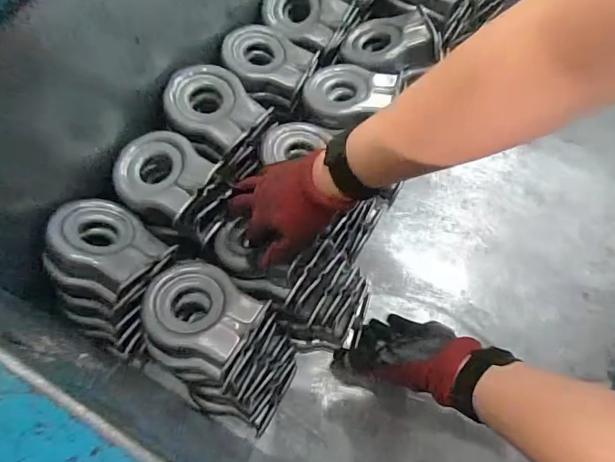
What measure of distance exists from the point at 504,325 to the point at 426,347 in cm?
20.2

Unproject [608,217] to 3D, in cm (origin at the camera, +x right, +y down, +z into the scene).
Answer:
(43.9, -1.9, 65.9)

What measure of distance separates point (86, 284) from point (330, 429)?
0.322 meters

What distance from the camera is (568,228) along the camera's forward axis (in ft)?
2.143

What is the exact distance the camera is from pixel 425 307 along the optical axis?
1.980 ft

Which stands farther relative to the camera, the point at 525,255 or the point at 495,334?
the point at 525,255

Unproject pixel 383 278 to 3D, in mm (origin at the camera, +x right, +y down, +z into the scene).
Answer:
(105, 65, 621)

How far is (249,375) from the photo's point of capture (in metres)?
0.480

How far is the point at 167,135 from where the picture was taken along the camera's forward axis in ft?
1.740

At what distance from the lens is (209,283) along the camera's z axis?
0.486 metres

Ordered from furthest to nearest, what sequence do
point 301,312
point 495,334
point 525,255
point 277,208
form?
point 525,255
point 495,334
point 301,312
point 277,208

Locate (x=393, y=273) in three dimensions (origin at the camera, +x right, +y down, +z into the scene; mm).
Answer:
(119, 58, 626)

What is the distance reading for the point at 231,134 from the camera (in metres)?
0.534

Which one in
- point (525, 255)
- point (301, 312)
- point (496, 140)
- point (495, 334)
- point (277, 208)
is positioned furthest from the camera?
point (525, 255)

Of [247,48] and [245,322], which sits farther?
[247,48]

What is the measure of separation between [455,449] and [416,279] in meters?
0.213

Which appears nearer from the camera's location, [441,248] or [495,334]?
[495,334]

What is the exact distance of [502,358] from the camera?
1.306ft

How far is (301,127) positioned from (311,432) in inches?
14.57

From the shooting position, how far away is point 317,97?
0.588 m

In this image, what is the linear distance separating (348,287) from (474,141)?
274 mm

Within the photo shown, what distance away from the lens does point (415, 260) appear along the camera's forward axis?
0.635 meters

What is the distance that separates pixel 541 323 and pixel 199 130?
1.640ft
